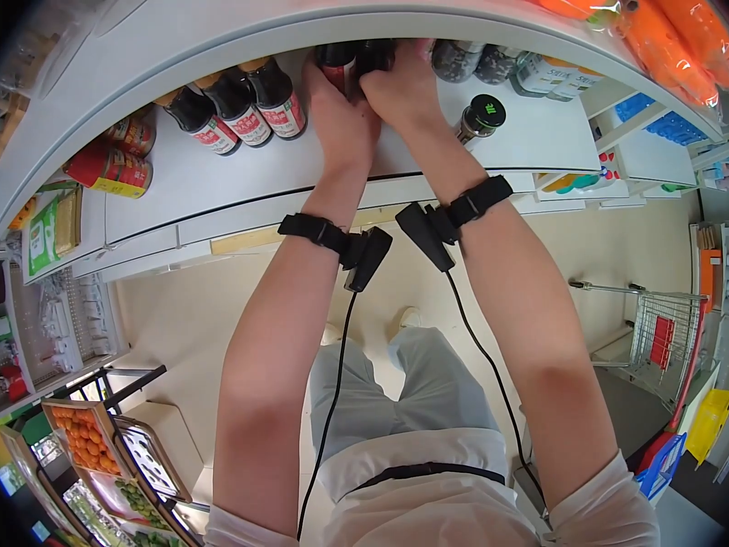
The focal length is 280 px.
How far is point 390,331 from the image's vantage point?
1274 millimetres

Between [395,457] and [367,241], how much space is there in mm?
370

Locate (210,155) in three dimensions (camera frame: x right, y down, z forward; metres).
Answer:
(-0.219, -0.165, 0.329)

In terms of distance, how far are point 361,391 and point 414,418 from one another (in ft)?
0.51

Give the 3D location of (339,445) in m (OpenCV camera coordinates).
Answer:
(-0.054, 0.341, 0.481)

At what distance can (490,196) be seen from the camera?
220mm

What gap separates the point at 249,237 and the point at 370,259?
60.5 cm

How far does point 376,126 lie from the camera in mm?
266

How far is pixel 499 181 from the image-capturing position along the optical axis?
0.22m

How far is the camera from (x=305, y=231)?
0.869ft

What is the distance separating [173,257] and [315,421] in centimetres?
68.7

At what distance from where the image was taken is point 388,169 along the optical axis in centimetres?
32.9

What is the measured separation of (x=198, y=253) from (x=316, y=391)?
0.54 metres

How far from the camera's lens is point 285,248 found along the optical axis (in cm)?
26.8

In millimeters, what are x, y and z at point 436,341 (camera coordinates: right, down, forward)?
(190, 182, 717)

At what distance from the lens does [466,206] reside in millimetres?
228

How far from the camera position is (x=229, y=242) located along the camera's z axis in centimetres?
76.8

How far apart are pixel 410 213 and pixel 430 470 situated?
40.3 centimetres
